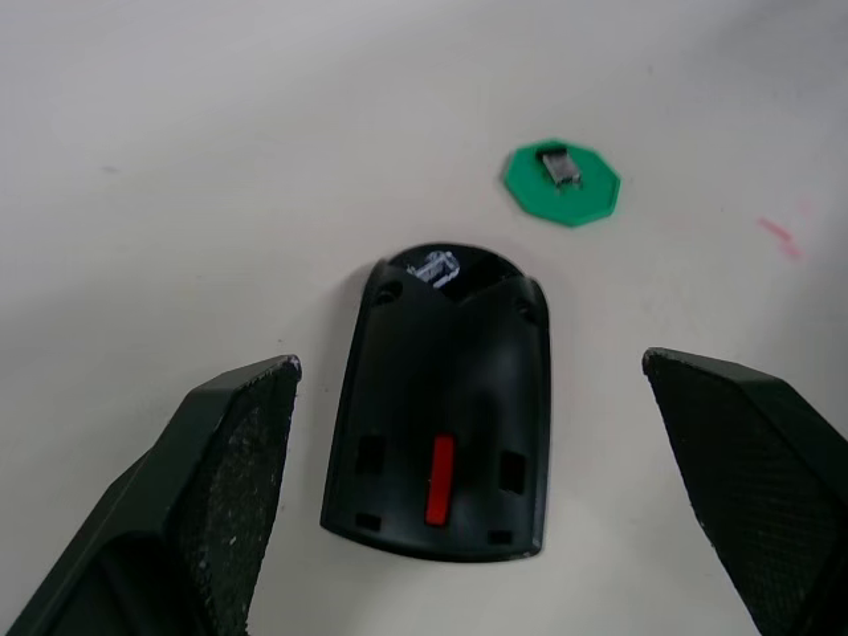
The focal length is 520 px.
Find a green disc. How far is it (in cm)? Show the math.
Pixel: (578, 202)
Opposite edges: (508, 166), (616, 198)
Size in pixels = √((616 − 508)² + (198 − 166)²) = 113 px
Real size ≈ 4.6 cm
Depth = focal length × real size ÷ size in pixels = 520 × 4.6 ÷ 113 = 21.2 cm
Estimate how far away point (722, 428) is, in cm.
7.7
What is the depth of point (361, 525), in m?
0.13
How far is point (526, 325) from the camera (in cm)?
15.4
